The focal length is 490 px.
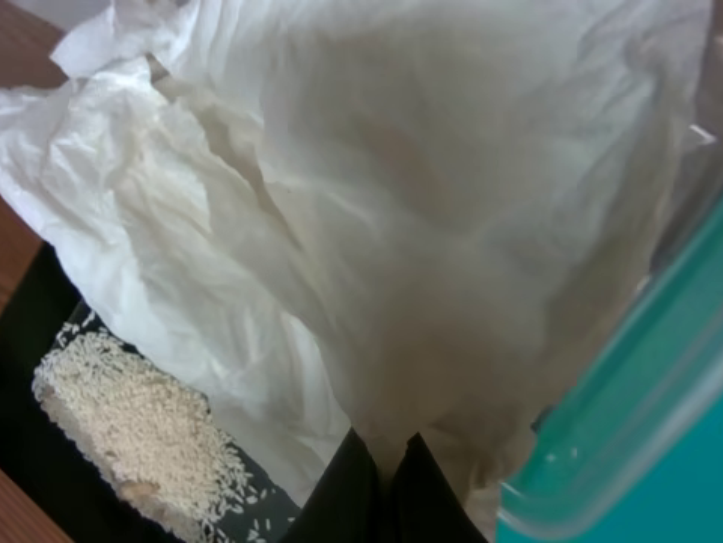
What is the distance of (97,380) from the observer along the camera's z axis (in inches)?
12.72

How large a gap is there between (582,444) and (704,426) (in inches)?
2.33

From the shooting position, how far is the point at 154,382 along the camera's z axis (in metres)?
0.31

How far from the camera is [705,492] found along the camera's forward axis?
0.23m

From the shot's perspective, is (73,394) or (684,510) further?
(73,394)

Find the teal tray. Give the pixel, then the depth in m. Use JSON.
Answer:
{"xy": [686, 302], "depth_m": 0.230}

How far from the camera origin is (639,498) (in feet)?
0.80

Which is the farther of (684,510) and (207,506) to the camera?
(207,506)

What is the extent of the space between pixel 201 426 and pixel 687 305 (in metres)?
0.28

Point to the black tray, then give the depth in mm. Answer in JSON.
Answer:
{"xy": [6, 408], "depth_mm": 335}

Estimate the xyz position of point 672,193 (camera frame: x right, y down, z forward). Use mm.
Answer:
(149, -37, 226)

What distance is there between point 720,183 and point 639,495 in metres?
0.16

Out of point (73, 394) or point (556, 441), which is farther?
point (73, 394)

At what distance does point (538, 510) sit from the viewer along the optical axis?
0.837 ft

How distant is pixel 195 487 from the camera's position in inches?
12.22

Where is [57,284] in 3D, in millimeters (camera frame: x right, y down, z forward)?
(-197, 8, 326)

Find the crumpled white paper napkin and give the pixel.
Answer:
(353, 196)

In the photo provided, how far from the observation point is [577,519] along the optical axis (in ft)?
0.82

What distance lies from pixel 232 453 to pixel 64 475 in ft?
0.39

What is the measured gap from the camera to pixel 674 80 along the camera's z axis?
169 millimetres
